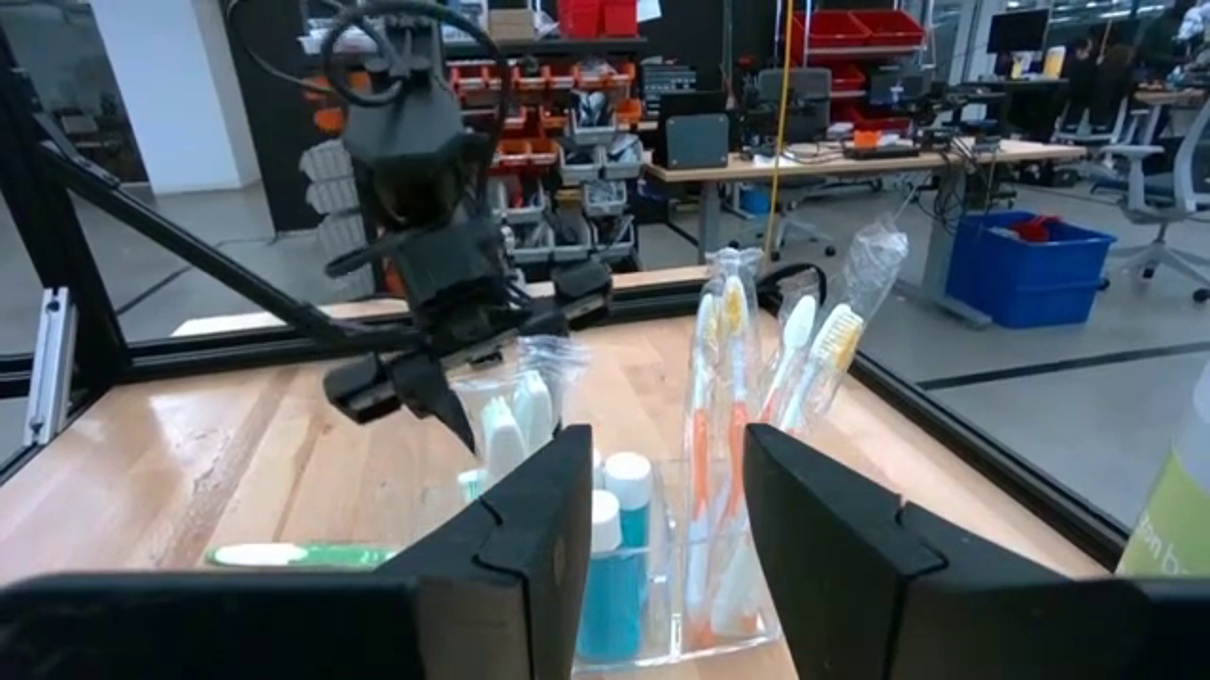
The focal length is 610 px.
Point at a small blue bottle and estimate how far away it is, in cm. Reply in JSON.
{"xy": [611, 612], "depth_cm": 29.5}
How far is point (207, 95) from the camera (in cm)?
457.1
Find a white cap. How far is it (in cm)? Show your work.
Location: (628, 465)
Edges: (628, 452), (628, 509)
Size in pixels = 509 - 452 = 57 px
Actual size ≈ 2.9 cm
Distance from the camera = focal length * actual size / size in pixels = 610 * 2.9 / 57 = 31.0 cm
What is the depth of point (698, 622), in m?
0.314
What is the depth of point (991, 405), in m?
2.167
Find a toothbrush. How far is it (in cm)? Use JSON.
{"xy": [800, 323], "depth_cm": 33.2}
